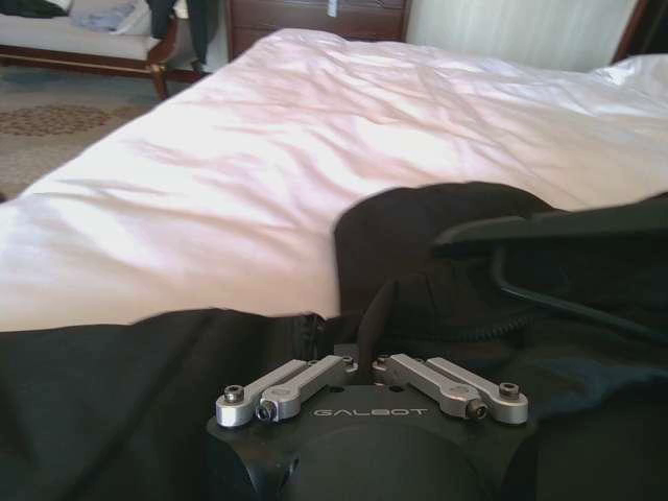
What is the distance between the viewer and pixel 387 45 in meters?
1.325

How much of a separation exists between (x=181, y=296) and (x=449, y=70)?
3.434ft

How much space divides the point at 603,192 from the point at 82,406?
1.721 ft

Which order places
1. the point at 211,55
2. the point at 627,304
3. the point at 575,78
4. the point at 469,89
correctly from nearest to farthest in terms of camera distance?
the point at 627,304 < the point at 469,89 < the point at 575,78 < the point at 211,55

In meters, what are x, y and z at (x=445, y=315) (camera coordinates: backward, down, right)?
(-0.229, 0.033, 0.061)

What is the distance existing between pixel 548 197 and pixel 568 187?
0.054m

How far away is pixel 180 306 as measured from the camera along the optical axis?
10.01 inches

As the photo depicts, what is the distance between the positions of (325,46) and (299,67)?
0.373 meters

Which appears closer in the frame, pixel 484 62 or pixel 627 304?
pixel 627 304

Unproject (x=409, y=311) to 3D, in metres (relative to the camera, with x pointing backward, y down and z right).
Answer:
(-0.231, 0.031, 0.041)

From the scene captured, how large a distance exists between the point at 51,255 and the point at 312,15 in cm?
278.8

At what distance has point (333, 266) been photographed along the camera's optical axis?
31.0 centimetres

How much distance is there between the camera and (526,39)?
3028 mm

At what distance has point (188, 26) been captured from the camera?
2.355 metres

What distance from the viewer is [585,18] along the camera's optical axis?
2931 mm

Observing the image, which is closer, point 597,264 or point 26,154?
point 597,264

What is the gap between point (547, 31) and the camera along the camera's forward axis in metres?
2.991

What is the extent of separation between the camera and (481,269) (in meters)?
0.246

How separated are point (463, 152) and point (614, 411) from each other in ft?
1.160

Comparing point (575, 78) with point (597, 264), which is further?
point (575, 78)

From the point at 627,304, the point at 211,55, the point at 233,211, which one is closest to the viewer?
the point at 627,304

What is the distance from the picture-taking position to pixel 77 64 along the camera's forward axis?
2.573 metres

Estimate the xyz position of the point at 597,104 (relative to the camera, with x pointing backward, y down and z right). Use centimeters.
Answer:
(-90.3, -33.4, 57.9)
